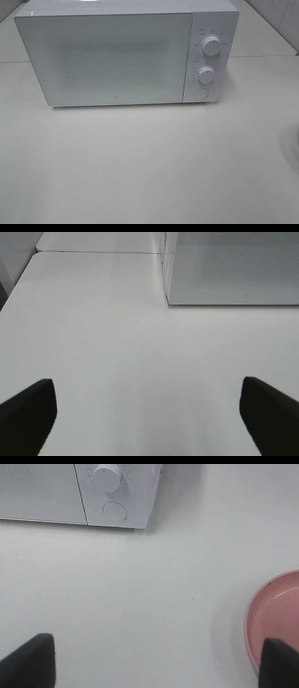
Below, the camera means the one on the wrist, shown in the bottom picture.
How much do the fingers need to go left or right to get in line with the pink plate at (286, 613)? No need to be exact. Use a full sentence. The lateral move that lines the hand up with the pink plate at (286, 613) is 16 cm to the right.
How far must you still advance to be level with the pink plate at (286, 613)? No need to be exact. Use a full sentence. The remaining forward travel before the fingers are even with the pink plate at (286, 613) is 27 cm.
